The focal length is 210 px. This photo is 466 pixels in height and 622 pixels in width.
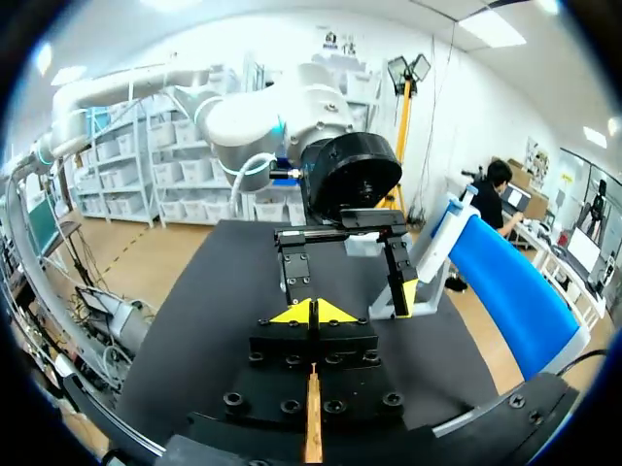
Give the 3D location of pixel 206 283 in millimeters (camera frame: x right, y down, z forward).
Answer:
(-261, 138, 430)

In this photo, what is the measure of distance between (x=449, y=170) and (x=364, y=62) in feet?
5.735

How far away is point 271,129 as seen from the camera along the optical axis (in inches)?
10.16

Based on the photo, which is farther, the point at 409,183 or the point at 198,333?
the point at 409,183

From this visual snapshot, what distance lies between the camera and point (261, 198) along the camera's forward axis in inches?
85.87

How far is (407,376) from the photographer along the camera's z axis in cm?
25.8

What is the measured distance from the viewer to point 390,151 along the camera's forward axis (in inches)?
5.56

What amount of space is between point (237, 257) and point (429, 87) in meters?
2.667

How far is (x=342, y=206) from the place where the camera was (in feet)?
0.597

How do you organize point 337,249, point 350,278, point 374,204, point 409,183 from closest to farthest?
point 374,204 → point 350,278 → point 337,249 → point 409,183

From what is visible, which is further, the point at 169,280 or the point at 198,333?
the point at 169,280

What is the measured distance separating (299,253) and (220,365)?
10.82 inches

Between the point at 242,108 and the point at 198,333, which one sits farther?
the point at 198,333

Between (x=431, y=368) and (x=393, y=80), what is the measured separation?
2241 mm

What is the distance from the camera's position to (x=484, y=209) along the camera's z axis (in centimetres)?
110.6

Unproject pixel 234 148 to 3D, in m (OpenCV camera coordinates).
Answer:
(-0.110, -0.107, 0.252)

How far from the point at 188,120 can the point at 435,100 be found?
9.123ft

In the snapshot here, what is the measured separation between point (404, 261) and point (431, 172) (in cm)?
262.8

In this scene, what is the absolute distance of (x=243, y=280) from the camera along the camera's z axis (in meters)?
0.461

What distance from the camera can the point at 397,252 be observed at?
19.6 centimetres

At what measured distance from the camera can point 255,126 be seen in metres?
0.242

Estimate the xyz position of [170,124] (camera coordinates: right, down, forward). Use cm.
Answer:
(-141.9, -99.8, 145.7)

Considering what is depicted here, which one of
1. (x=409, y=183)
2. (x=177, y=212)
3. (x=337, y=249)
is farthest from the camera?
(x=409, y=183)
